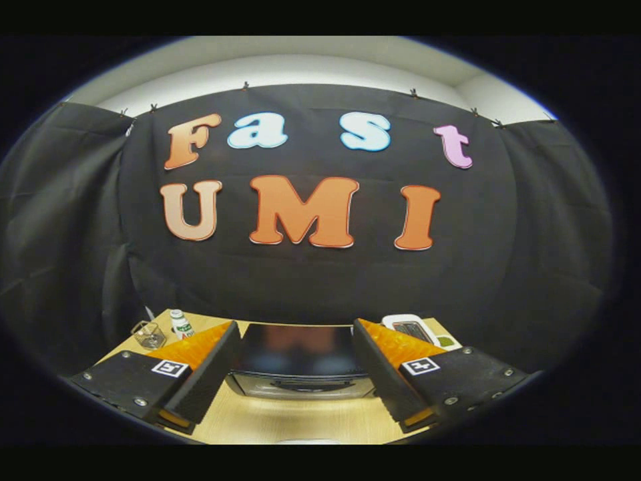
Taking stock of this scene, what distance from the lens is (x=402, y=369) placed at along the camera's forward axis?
0.07 meters

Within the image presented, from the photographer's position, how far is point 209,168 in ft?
2.29

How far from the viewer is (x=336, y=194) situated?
708mm

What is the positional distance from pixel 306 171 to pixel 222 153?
0.38 meters

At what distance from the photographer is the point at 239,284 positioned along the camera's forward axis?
0.80 meters

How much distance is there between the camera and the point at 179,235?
748 mm

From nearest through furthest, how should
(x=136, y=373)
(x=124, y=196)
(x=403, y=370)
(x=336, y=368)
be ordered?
(x=136, y=373) < (x=403, y=370) < (x=336, y=368) < (x=124, y=196)

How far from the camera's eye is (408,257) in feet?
2.38

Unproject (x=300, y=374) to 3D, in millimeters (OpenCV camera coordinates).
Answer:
(-25, 262, 308)

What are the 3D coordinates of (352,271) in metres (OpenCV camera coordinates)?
(0.134, 0.120, 0.759)

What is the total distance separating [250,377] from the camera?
0.945ft

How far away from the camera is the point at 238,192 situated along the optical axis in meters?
0.72

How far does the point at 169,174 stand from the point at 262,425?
1118mm

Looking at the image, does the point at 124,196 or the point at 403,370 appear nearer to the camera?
the point at 403,370

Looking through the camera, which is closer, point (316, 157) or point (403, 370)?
point (403, 370)

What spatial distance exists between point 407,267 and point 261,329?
0.62 metres

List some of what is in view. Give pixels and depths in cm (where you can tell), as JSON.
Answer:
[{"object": "wooden table", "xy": [292, 421], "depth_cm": 28.8}, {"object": "clear glass cup", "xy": [149, 334]}, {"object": "small white bottle", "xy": [181, 324], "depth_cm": 40.3}]

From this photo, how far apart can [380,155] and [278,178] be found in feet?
1.41
